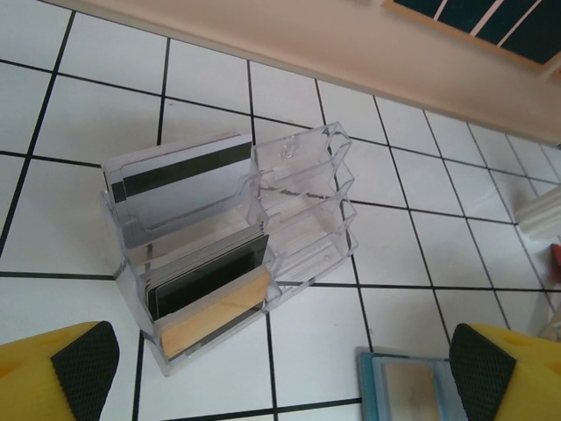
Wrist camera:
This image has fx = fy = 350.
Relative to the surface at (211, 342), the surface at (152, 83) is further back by 104 mm.
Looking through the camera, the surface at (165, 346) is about 219 mm away.
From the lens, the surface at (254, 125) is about 397 mm away.
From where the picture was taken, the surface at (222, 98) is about 398 mm away.
